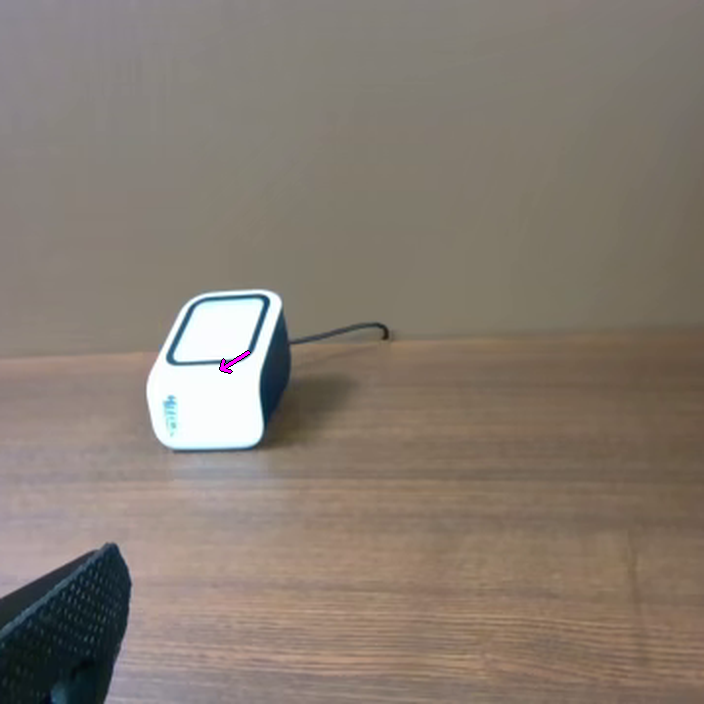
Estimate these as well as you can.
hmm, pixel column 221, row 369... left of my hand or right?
left
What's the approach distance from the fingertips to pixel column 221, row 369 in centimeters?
around 35.0 centimetres
